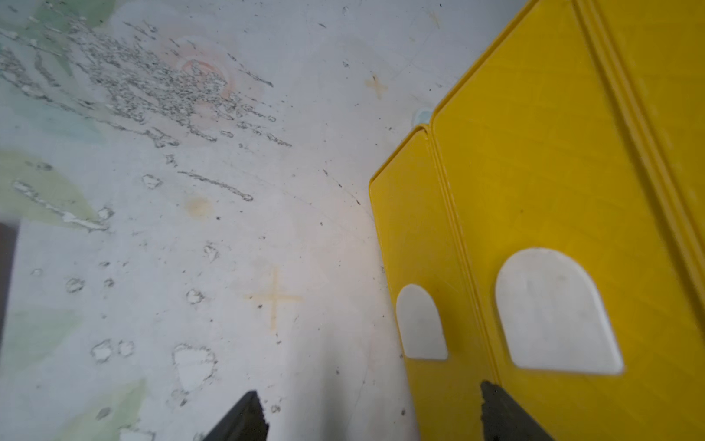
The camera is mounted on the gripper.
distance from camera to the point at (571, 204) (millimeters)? 91 millimetres
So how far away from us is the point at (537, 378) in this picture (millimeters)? 103 millimetres
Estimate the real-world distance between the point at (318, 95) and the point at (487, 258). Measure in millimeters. 173 millimetres
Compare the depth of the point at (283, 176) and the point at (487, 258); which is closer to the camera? the point at (487, 258)
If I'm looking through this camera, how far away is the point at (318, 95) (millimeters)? 230 millimetres
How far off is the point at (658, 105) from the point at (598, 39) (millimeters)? 24 millimetres
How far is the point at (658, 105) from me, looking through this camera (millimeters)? 72 millimetres
